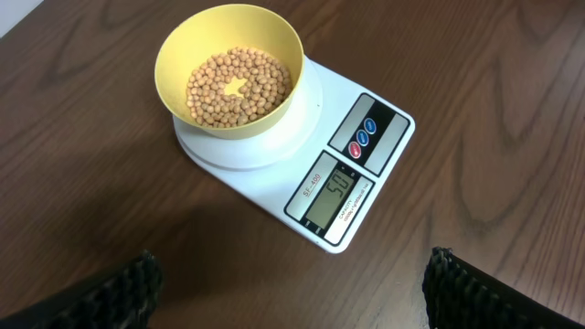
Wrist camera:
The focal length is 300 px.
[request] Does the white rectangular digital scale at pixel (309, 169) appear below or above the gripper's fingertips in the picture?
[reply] above
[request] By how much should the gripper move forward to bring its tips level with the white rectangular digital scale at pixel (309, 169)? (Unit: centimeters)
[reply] about 16.4 cm
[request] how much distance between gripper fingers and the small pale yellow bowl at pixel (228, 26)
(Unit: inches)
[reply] about 9.4 in
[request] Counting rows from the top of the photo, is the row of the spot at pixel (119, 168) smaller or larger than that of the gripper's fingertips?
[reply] smaller
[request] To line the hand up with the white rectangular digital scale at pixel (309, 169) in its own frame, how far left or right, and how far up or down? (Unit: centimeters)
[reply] 1.3 cm to the right, 4.8 cm down
